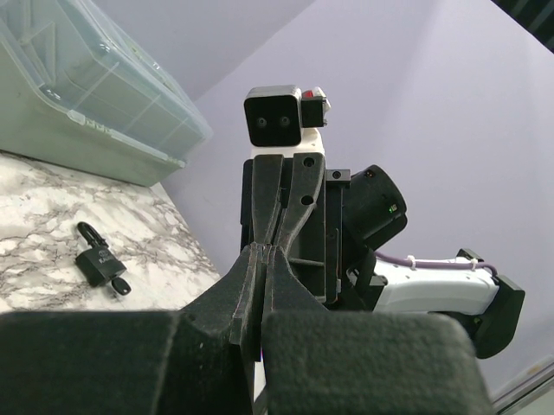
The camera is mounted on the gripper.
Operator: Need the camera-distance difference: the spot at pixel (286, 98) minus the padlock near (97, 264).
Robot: -20.2 centimetres.
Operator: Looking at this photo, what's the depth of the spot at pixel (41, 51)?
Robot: 43.1 centimetres.
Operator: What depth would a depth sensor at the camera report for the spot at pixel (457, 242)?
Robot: 77.5 centimetres.
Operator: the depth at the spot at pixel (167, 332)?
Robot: 3.3 centimetres.
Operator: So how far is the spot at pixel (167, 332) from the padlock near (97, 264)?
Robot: 47.9 centimetres.
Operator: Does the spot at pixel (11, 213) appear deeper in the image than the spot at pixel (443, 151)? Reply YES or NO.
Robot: NO.
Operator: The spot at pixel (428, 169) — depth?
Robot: 80.9 centimetres.
